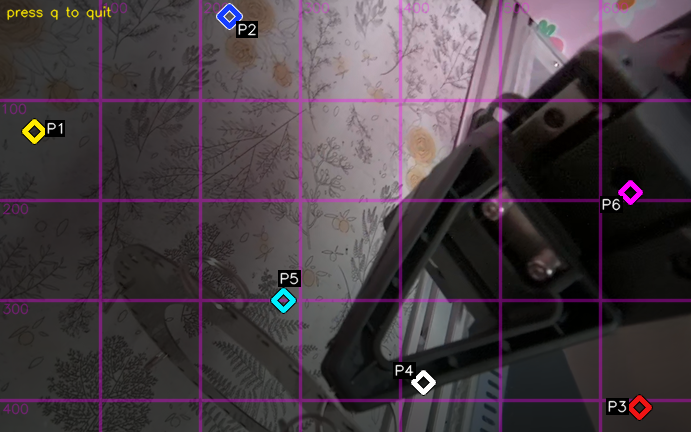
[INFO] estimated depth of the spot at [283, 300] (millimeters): 299
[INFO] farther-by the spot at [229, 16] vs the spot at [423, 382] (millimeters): 224
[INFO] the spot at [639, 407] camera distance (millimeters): 139
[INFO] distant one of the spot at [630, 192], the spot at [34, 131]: spot at [34, 131]
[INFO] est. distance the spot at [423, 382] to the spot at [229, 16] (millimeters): 323
